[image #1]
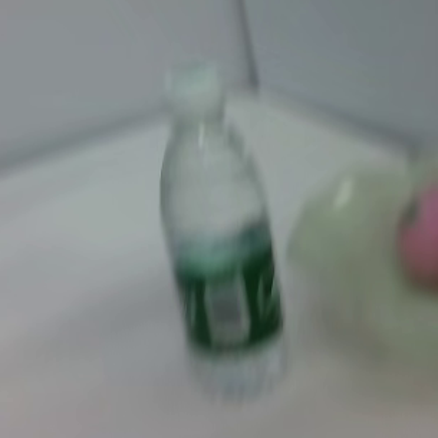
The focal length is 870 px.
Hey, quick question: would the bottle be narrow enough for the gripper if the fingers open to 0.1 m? Yes
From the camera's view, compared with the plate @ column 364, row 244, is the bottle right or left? Left
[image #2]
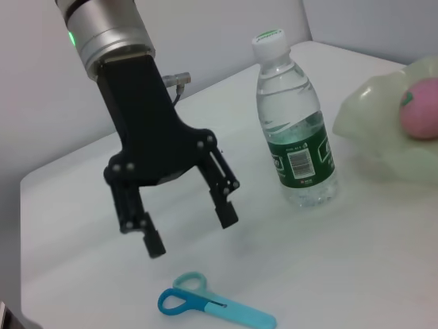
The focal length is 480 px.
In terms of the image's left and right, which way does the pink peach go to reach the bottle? Left
